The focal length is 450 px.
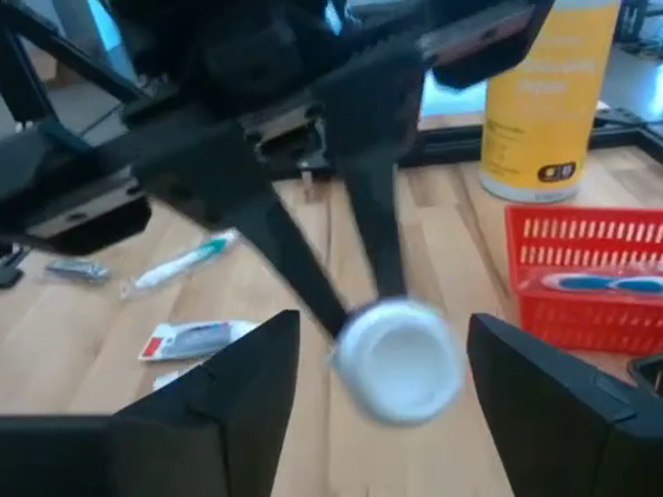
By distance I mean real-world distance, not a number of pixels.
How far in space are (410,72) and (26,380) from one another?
366 millimetres

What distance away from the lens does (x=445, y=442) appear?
0.856 ft

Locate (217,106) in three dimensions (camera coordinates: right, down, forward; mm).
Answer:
(-33, -41, 131)

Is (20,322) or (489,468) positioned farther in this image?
(20,322)

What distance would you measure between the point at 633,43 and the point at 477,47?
4.815m

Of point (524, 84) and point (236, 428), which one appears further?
point (524, 84)

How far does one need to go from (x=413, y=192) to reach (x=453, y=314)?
200 millimetres

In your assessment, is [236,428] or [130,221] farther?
[130,221]

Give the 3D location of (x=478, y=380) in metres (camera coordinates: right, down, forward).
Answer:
(0.033, 0.030, 0.099)

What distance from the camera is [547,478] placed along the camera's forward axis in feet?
0.239

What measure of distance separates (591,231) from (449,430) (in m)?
0.202

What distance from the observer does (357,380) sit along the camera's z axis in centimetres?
7.9

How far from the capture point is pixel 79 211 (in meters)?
0.142

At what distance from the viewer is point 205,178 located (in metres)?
0.120

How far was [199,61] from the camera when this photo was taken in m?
0.124

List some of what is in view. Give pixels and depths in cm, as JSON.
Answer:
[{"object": "white cap", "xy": [392, 356], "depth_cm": 7.6}]

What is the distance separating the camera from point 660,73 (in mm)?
3212

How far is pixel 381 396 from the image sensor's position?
0.076m
